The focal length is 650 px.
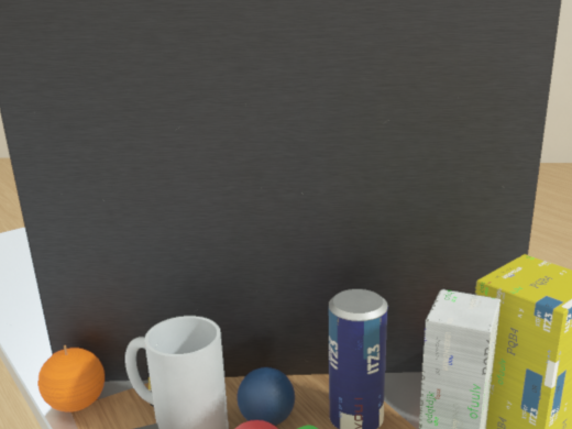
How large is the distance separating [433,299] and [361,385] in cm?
13.8

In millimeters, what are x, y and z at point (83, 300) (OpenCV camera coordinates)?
(-211, 90, 671)

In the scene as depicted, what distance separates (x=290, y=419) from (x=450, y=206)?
0.861 feet

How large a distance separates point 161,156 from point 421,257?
276 millimetres

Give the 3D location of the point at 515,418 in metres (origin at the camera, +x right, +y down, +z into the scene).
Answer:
(0.174, 0.155, 0.488)

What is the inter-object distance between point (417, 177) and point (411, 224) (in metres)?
0.049

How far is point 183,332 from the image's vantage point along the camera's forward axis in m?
0.620

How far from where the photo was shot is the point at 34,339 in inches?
31.28

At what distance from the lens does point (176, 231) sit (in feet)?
2.110

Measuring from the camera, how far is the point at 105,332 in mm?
685

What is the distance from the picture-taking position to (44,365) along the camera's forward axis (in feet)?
2.117

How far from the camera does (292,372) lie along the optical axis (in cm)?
70.5

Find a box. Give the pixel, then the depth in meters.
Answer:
[537, 382], 0.464 meters

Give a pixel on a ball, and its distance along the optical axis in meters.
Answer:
(266, 396), 0.600 meters

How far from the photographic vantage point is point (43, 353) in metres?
0.764

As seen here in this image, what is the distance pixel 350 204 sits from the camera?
0.634m
